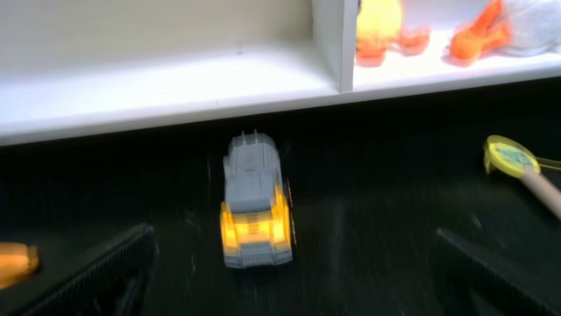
Q1. Say how far the spot at pixel (297, 71) is from the truck at (254, 206). Use cm.
A1. 18.9

Q2. Say how far the spot at pixel (389, 298) is from the spot at pixel (183, 210). Use cm.
A2. 22.0

Q3. Say how far the spot at pixel (274, 258) is from the spot at pixel (175, 254). Use cm.
A3. 10.5

Q4. Say how far the spot at pixel (491, 34) is from the spot at pixel (107, 107). Use cm.
A4. 42.5

